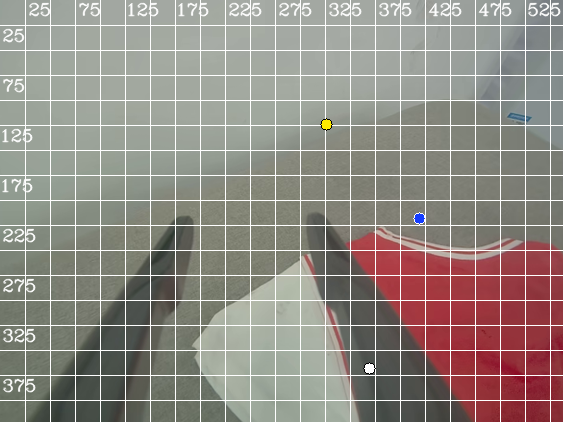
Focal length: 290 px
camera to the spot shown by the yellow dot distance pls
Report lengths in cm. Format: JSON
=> {"value_cm": 61.8}
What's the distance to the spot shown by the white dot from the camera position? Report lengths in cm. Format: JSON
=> {"value_cm": 6.1}
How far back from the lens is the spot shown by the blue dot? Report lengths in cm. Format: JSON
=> {"value_cm": 34.7}
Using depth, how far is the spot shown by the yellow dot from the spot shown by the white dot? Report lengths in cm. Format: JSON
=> {"value_cm": 60.4}
